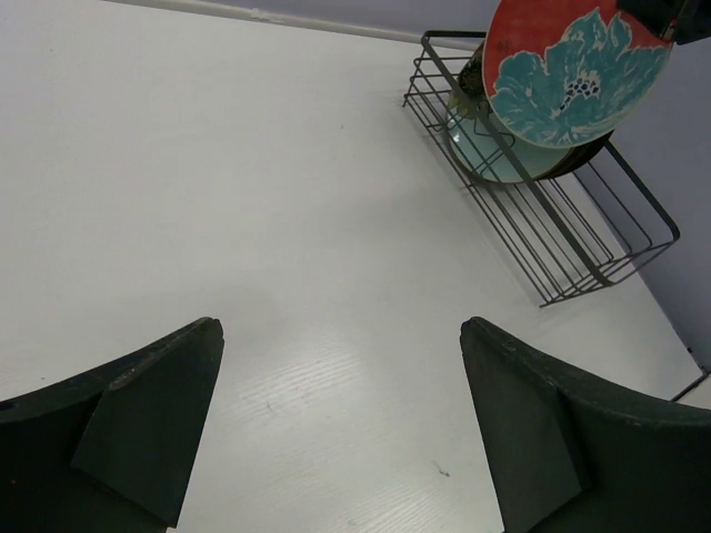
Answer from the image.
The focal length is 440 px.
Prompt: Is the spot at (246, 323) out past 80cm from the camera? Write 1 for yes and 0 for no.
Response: 0

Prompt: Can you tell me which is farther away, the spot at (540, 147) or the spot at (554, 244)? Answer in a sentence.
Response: Of the spot at (540, 147) and the spot at (554, 244), the one with the larger depth is the spot at (554, 244).

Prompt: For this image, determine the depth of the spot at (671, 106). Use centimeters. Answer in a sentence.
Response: The camera sees the spot at (671, 106) at a depth of 69.9cm.

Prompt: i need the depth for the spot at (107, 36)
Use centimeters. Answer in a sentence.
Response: The photo places the spot at (107, 36) at a depth of 47.7cm.

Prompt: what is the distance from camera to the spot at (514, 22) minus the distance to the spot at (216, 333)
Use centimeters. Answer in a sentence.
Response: From the camera, the spot at (514, 22) is more distant than the spot at (216, 333) by 35.3cm.

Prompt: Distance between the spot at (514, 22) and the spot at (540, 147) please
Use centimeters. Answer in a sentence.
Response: The straight-line distance between the spot at (514, 22) and the spot at (540, 147) is 15.1cm.

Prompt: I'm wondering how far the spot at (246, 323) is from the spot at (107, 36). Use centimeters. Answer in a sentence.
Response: Going straight from the spot at (107, 36) to the spot at (246, 323) covers 36.6cm.

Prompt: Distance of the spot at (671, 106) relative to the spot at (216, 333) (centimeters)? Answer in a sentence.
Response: The spot at (671, 106) lies at a distance from the spot at (216, 333) of about 83.9cm.

